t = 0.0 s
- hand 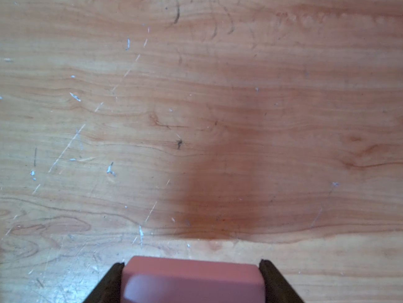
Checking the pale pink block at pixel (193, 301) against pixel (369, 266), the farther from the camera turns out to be pixel (369, 266).
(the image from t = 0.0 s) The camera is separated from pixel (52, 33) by 0.136 meters.
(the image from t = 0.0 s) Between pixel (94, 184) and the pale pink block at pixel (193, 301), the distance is 0.096 meters.
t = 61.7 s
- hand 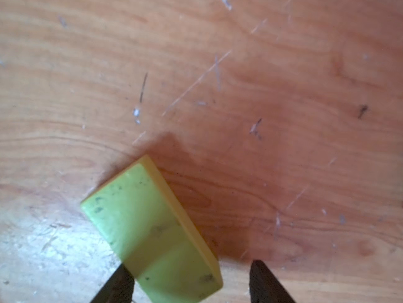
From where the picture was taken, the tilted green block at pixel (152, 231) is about 0.080 meters away.
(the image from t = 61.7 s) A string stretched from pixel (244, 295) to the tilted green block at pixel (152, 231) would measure 0.062 meters.
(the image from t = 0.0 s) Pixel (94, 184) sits 0.134 meters from the camera.
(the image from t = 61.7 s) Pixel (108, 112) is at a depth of 0.088 meters.
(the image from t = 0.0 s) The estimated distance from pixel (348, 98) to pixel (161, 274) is 0.139 meters.
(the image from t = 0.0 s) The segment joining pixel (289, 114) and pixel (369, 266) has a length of 0.100 meters.
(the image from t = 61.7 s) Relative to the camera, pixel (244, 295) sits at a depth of 0.105 meters.
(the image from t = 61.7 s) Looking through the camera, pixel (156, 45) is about 0.086 meters away.
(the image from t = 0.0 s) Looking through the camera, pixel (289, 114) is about 0.133 meters away.
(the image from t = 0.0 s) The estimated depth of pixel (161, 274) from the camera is 0.074 meters.
